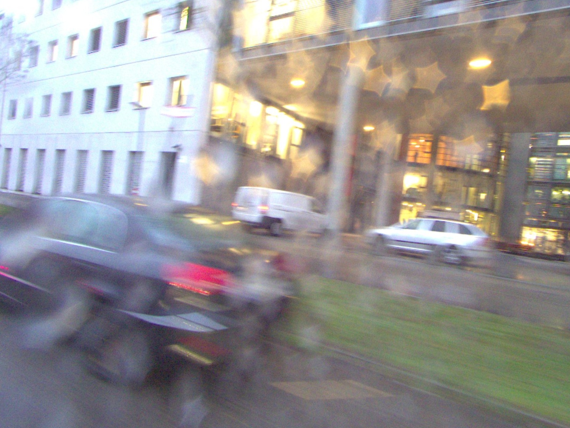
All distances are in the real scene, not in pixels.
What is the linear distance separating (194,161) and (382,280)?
1219 cm

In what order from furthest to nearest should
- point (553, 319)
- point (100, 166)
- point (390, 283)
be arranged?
point (100, 166)
point (390, 283)
point (553, 319)

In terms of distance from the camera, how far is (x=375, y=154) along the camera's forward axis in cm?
3469

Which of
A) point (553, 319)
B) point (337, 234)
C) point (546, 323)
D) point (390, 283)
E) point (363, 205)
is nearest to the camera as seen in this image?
point (546, 323)

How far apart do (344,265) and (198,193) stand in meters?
10.2

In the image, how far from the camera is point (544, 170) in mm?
38041

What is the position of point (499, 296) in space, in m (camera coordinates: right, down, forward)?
(4.20, 1.54, 7.19)

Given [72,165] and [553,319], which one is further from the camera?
[72,165]

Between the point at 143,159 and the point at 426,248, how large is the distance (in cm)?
1442

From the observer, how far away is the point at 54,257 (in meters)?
3.49

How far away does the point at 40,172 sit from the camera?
89.6 feet

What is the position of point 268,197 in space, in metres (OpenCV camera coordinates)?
(-0.65, -0.62, 15.52)

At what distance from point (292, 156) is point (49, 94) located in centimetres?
1651

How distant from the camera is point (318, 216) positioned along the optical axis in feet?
58.8

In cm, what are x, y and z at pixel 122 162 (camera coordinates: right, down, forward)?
(-852, -258, 2108)

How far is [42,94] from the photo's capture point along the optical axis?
1078 inches

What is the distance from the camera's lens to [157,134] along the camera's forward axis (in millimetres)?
19400

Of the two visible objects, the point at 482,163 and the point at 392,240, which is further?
the point at 482,163

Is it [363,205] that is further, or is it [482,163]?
[482,163]

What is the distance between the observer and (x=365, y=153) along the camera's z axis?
33.0 m

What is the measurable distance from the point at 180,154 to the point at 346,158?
8.29m

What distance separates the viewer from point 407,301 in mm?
6009

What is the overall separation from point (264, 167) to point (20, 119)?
63.1 feet
